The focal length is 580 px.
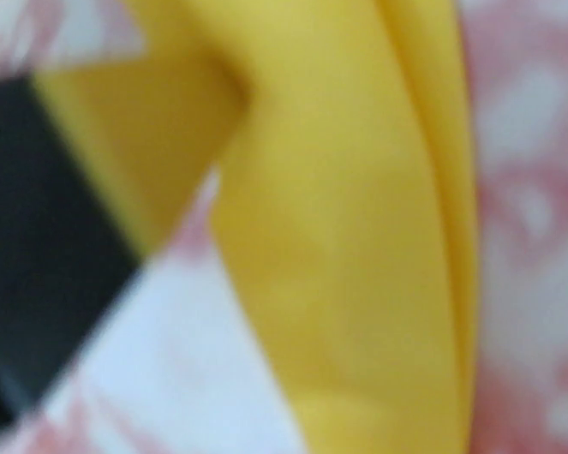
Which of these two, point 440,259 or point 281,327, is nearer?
point 440,259

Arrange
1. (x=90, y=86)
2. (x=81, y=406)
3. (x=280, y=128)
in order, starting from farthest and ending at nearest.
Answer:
1. (x=81, y=406)
2. (x=280, y=128)
3. (x=90, y=86)

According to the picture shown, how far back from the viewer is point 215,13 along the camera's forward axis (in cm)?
10.1

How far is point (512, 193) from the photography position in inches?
3.22

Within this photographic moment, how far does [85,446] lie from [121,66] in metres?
0.19

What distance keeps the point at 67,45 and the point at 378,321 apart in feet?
0.37

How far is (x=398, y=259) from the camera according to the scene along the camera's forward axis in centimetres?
9.5

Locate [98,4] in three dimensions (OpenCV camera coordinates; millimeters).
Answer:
(-46, -58, 132)

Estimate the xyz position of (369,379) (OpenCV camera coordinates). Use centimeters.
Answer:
(1.6, 2.8, 10.4)

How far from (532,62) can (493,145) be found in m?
0.01

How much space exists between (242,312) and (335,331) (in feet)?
0.07

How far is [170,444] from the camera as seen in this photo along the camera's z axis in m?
0.17

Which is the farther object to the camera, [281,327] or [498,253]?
[281,327]

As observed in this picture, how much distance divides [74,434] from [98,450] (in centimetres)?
2.1

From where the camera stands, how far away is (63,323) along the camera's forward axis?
8.3 centimetres

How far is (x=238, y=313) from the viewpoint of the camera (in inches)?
5.09

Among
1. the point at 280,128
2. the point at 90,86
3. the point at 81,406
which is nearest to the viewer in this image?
the point at 90,86

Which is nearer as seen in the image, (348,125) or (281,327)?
(348,125)

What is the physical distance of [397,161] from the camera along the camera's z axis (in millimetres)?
90

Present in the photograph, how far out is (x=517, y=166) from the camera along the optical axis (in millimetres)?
80

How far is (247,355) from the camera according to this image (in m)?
0.13

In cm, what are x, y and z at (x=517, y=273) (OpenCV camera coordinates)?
(3.7, 0.7, 8.4)
